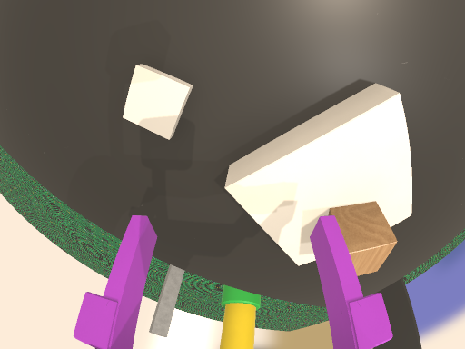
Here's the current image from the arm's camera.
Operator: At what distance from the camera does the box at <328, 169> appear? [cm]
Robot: 13.3 cm
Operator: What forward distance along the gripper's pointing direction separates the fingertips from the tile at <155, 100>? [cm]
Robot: 7.6 cm
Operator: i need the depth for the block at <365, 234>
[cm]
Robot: 12.2 cm
